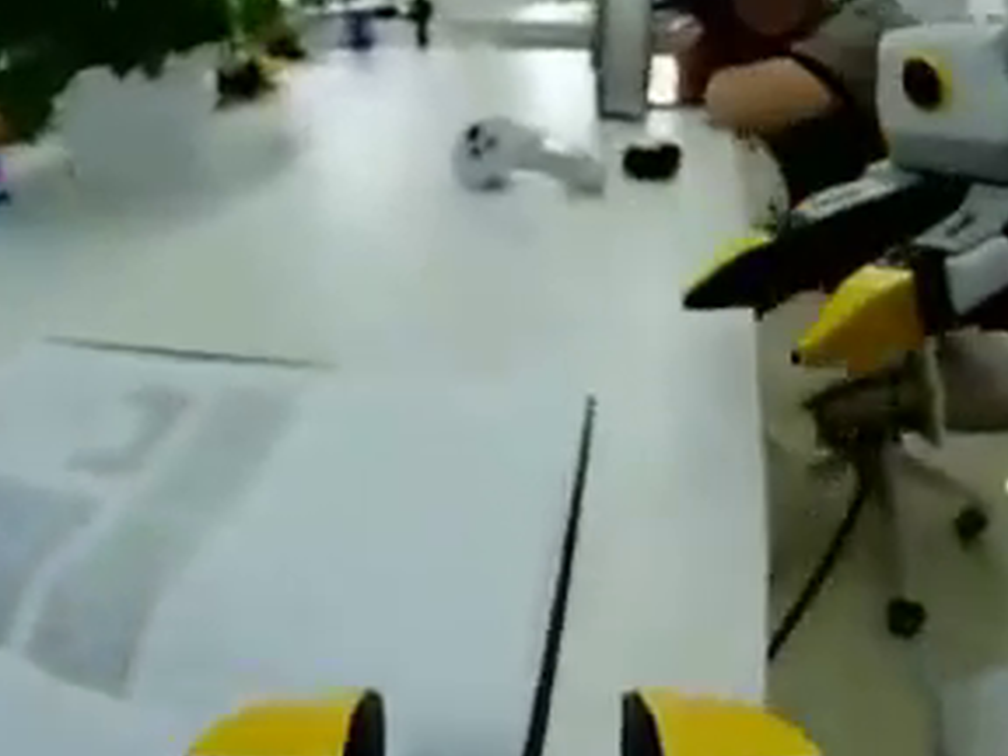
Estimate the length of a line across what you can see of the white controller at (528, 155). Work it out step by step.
True size ≈ 11.7 cm
Endpoints: (457, 152), (600, 160)
Size in the image = √((600 - 457)² + (160 - 152)²) = 143 px
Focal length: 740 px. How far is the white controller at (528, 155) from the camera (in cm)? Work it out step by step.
Depth = focal length × true size / size in the image = 740 × 11.7 / 143 = 60.5 cm
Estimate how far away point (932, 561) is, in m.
1.228
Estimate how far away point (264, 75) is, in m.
1.055
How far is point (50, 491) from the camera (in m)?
0.244
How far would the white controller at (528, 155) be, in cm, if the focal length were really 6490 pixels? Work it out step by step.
Depth = focal length × true size / size in the image = 6490 × 11.7 / 143 = 531.0 cm
